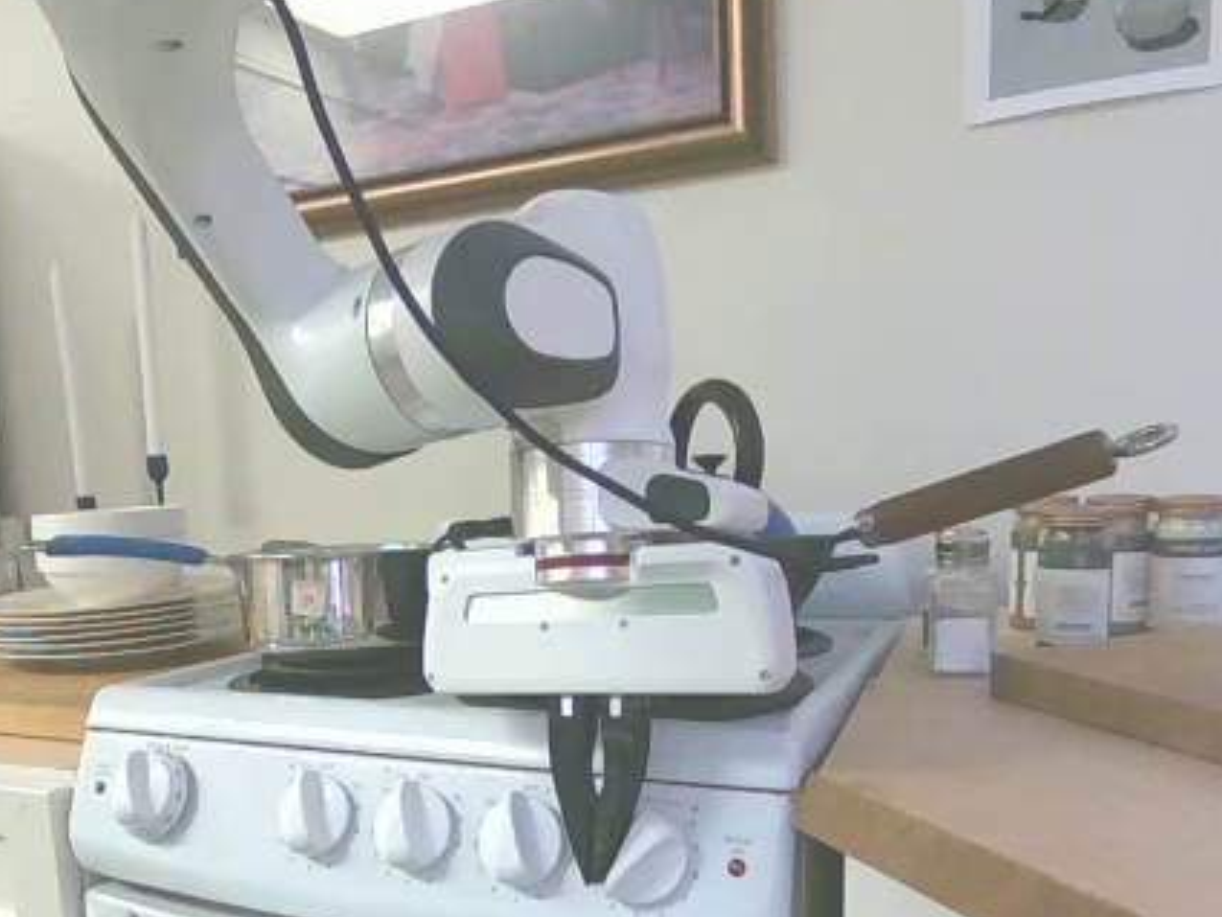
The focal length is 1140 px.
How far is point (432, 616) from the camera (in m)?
0.630
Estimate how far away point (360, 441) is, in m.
0.569
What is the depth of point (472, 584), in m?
0.616
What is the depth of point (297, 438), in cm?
58.9
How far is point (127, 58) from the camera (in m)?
0.450
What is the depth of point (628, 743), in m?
0.575
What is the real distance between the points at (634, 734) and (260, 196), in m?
0.322
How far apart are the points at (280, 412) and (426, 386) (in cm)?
10.7
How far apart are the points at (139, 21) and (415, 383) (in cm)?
17.8
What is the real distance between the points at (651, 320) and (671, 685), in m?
0.182
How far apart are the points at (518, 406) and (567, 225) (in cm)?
10.4
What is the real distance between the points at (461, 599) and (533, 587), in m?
0.044
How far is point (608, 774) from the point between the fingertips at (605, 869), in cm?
5.3
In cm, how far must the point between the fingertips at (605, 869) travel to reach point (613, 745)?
6.8
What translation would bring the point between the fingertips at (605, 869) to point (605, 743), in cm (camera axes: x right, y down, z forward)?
-0.2, -6.8, -1.2
